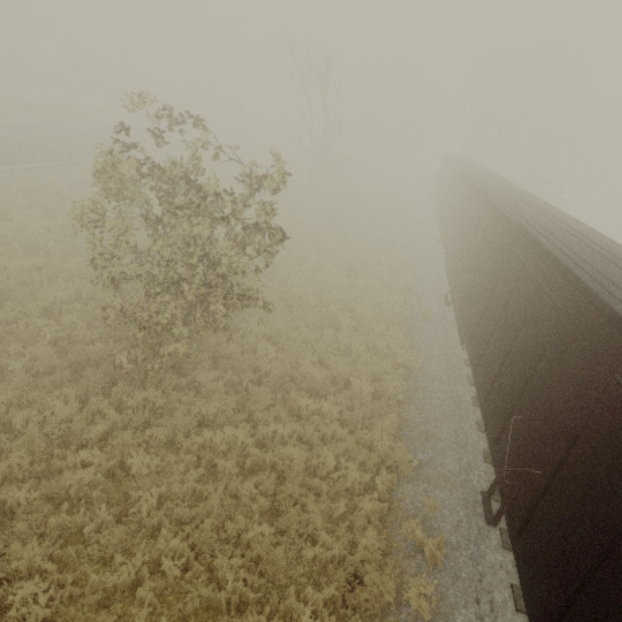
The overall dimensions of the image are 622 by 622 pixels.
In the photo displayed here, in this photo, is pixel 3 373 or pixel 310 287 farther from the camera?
pixel 310 287

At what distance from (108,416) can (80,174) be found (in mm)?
15838

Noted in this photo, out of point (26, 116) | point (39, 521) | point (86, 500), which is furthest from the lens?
point (26, 116)

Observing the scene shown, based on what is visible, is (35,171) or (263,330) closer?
(263,330)

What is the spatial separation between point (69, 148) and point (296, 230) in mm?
14038

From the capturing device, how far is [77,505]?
754cm

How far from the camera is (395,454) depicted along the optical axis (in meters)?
9.16

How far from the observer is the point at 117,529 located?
264 inches

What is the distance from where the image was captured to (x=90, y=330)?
10.9 metres

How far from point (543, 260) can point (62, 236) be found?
15.0 m

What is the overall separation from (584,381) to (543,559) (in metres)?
2.30

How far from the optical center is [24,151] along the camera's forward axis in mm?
22254

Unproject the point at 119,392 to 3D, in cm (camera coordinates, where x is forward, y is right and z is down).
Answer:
(963, -399, 166)

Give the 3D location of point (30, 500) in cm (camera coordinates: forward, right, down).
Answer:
(709, -415, 278)

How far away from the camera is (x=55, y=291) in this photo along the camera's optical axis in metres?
11.5

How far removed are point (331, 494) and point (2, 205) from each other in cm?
1522

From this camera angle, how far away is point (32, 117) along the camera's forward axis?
3067 cm

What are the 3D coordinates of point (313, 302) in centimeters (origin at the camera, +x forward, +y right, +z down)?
(1523, 13, -36)

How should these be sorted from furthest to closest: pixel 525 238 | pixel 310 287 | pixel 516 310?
pixel 310 287, pixel 525 238, pixel 516 310

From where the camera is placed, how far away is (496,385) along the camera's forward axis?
28.7 ft

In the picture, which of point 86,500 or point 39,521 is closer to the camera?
point 39,521
